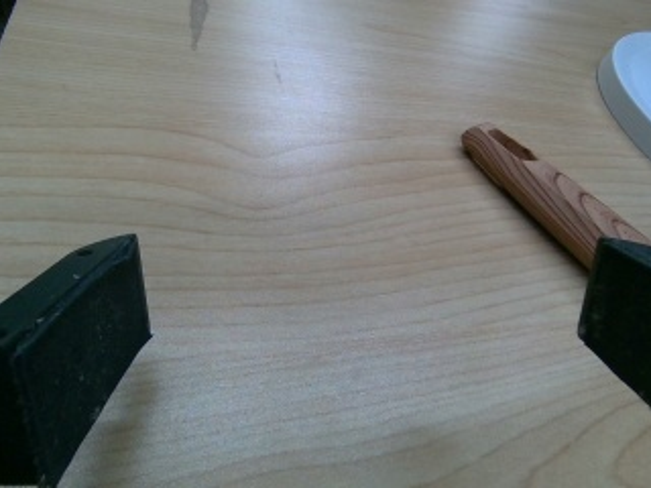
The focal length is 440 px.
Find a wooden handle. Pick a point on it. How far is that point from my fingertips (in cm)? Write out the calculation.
Where the fingertips would meet: at (357, 252), depth ~ 11.2 cm
Wooden handle: at (572, 216), depth ~ 15.7 cm
Forward = object depth - fingertip depth = 15.7 - 11.2 = 4.5 cm
Right of the fingertips ~ 8.1 cm
Down from the fingertips ~ -1.2 cm
Total distance = sqrt(forward**2 + right**2 + down**2) = sqrt(4.5**2 + 8.1**2 + (-1.2)**2) = 9.3 cm
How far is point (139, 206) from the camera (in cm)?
13.4
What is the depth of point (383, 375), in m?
0.12
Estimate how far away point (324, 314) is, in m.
0.13
